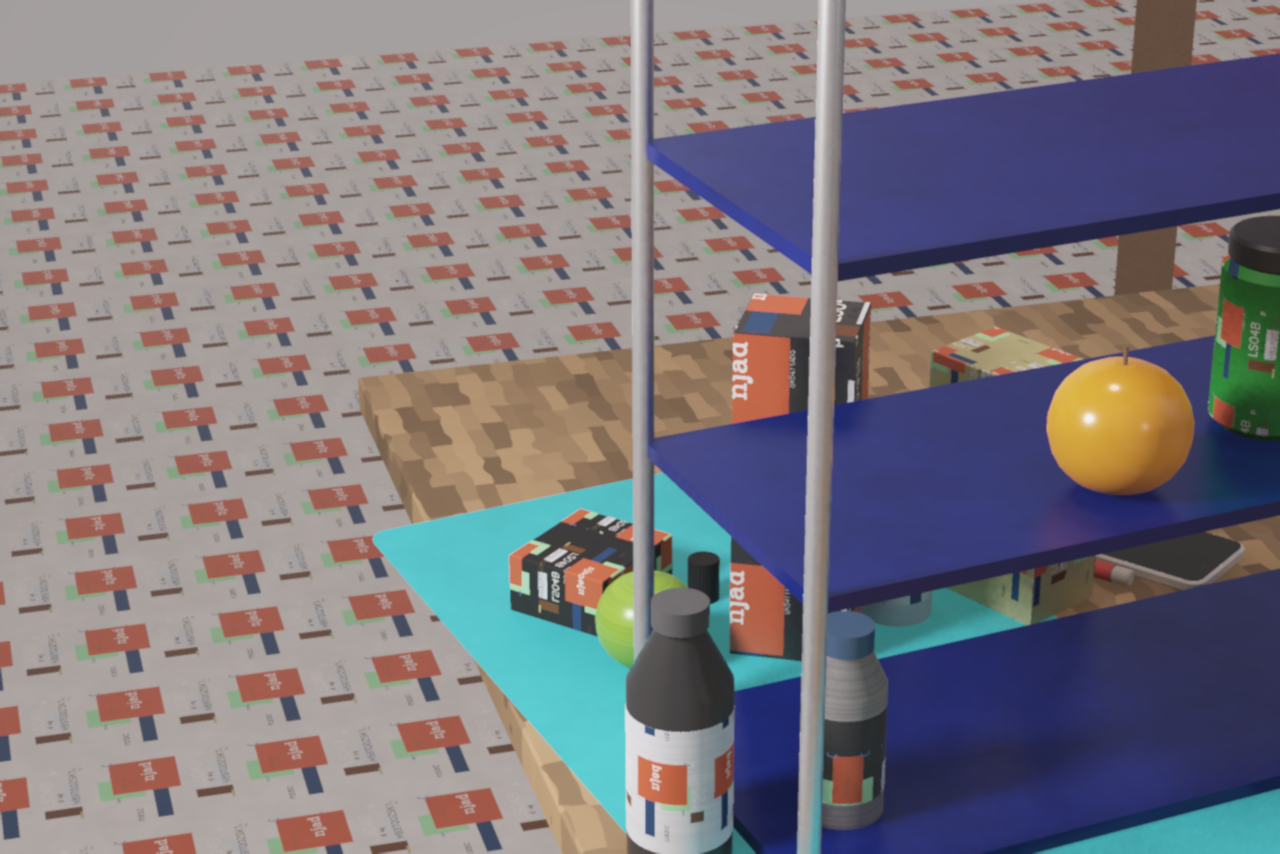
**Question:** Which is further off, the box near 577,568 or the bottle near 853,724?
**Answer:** The box

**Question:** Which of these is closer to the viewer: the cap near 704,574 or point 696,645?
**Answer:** Point 696,645

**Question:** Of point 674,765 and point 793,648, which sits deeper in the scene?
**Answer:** Point 793,648

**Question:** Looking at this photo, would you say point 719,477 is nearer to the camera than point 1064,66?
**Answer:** Yes

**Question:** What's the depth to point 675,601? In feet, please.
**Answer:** 4.3 feet

